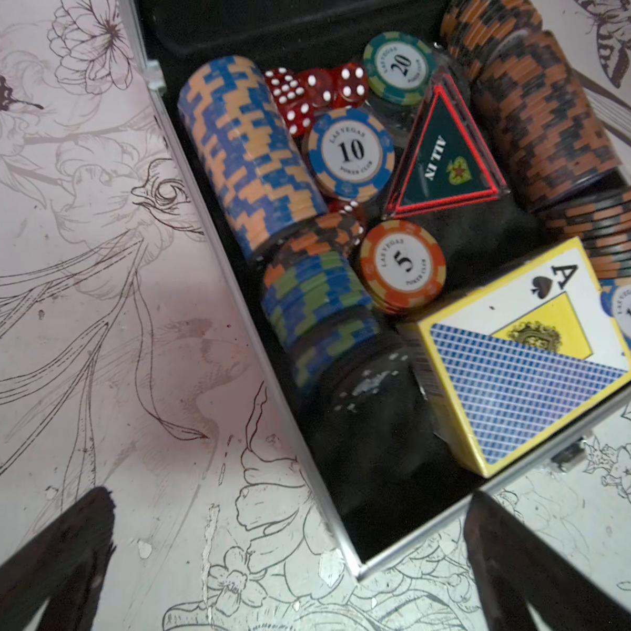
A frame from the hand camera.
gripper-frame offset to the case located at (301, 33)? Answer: 0.5 centimetres right; 12.2 centimetres up; 14.7 centimetres forward
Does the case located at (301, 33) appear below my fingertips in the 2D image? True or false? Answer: false
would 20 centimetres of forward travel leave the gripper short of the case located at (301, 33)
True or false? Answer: false
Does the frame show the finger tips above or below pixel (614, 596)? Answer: above
